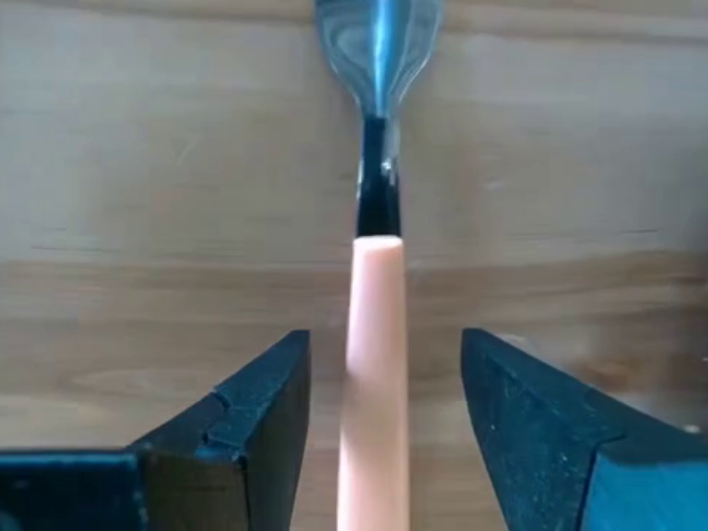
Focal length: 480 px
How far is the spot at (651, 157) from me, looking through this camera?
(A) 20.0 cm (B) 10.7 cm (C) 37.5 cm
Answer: (B)
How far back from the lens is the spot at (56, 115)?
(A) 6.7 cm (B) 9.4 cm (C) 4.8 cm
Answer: (B)
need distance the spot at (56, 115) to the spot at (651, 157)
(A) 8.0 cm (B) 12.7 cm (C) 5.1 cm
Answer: (B)
